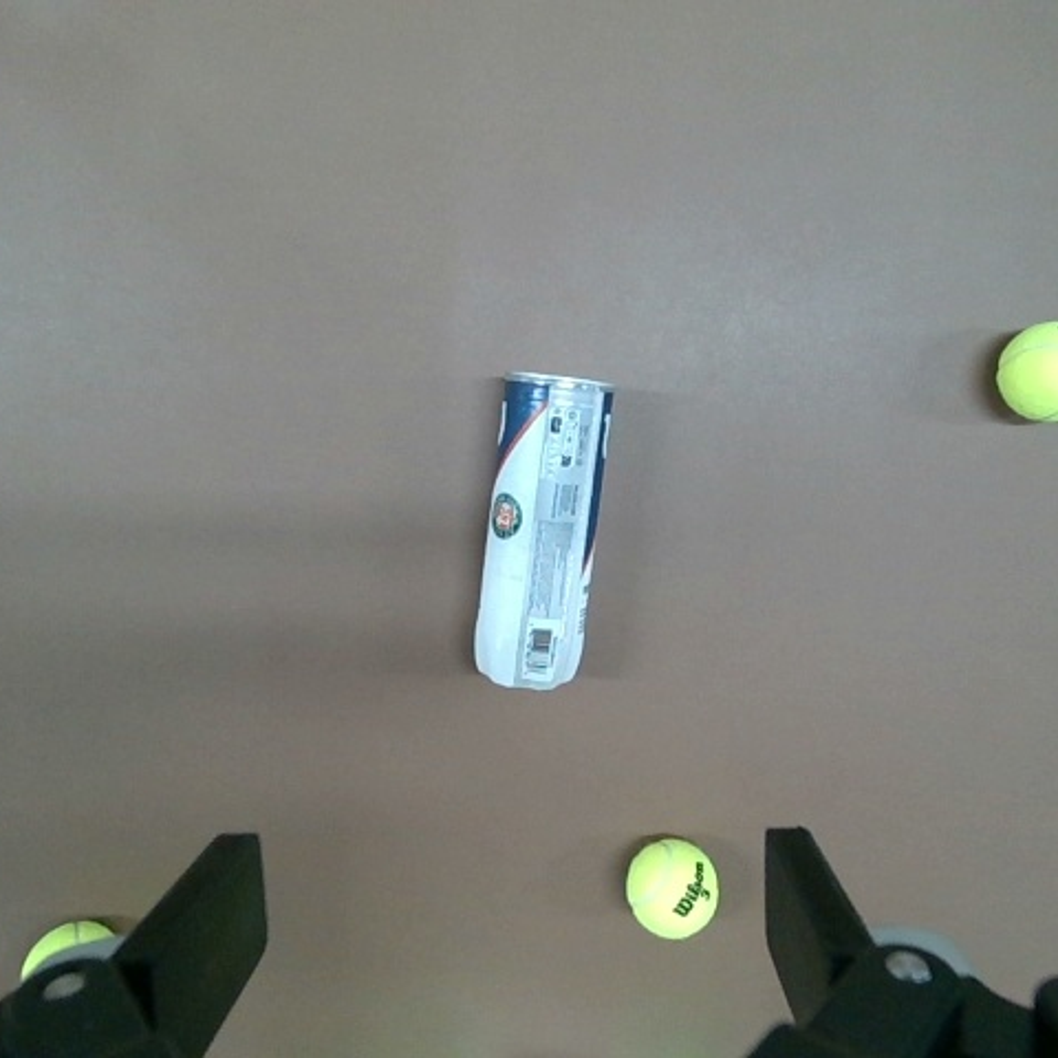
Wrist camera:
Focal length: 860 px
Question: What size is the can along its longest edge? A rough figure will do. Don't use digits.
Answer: twenty-one centimetres

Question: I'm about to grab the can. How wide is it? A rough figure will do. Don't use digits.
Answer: seven centimetres

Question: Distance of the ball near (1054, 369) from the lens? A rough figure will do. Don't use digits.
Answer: fifty-five centimetres

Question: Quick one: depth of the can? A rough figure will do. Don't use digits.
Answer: fifty-four centimetres

